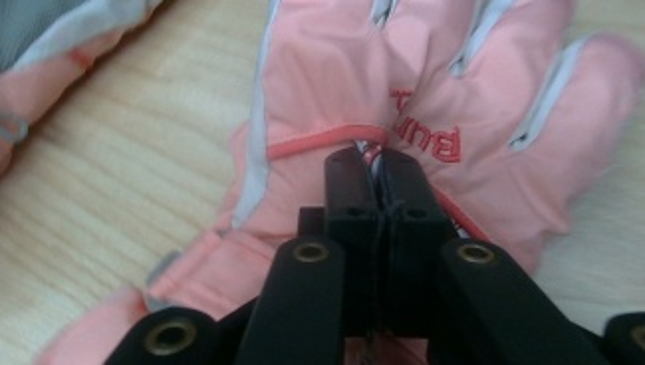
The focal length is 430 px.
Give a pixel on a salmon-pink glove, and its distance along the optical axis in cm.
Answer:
(421,78), 11.7 cm

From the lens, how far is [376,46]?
111 millimetres

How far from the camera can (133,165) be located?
154 mm

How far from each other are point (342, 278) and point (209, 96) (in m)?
0.117

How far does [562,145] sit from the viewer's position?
4.31 inches

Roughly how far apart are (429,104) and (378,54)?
2.1 centimetres

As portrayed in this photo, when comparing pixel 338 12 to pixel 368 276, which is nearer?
pixel 368 276

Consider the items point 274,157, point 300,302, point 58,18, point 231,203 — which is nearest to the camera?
point 300,302

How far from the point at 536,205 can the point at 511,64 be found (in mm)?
42

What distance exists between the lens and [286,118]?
105 millimetres

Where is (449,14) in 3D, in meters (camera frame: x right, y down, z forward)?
(0.037, -0.049, 0.124)

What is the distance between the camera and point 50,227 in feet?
0.485

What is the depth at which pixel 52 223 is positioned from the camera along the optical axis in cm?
14.8

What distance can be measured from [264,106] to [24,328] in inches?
4.10

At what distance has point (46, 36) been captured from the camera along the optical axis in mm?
149

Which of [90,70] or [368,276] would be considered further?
[90,70]

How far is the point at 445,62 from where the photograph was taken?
0.122 m

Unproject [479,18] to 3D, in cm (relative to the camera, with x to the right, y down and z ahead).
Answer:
(5.2, -5.4, 14.0)
